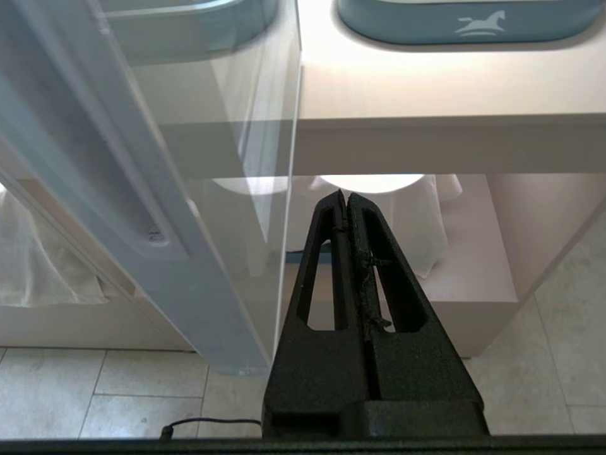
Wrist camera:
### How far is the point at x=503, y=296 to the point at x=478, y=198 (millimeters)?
253 millimeters

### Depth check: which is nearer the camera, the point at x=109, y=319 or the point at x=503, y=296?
the point at x=503, y=296

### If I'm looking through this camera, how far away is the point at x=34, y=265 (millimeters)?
888 millimeters

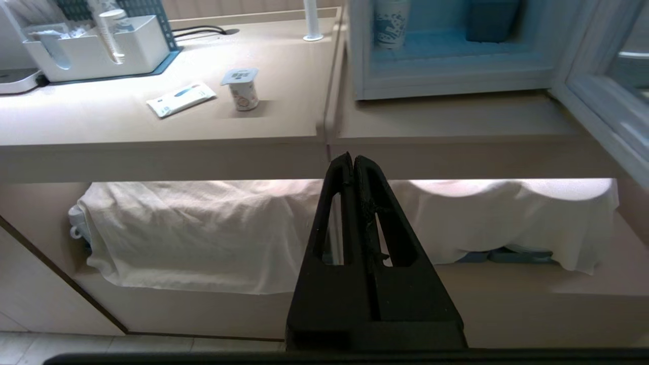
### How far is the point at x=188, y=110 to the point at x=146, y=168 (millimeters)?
141 millimeters

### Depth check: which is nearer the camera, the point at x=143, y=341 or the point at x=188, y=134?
the point at x=188, y=134

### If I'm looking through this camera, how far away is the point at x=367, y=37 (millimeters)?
531 millimeters

